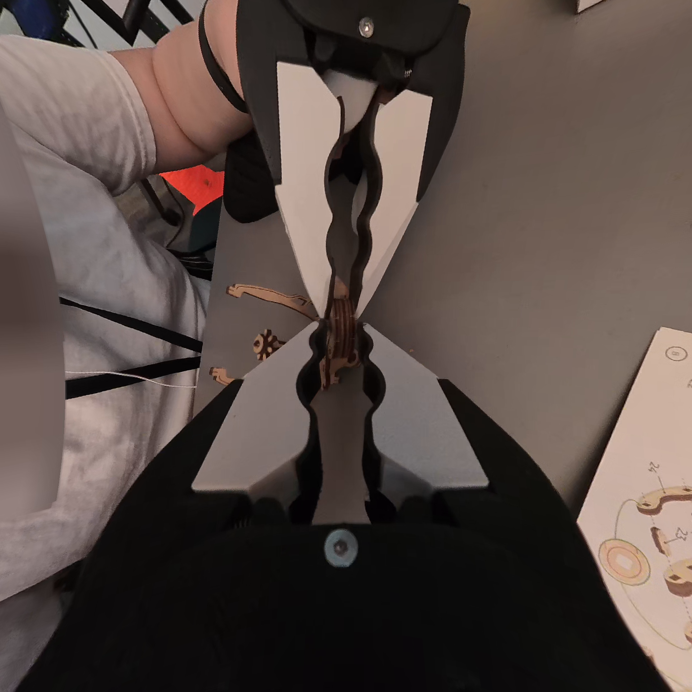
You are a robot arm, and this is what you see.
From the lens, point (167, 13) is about 1525 mm away.
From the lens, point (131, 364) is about 286 mm away.
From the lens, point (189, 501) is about 61 mm away.
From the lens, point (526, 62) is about 184 mm away.
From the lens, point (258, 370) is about 99 mm away.
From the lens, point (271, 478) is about 66 mm away.
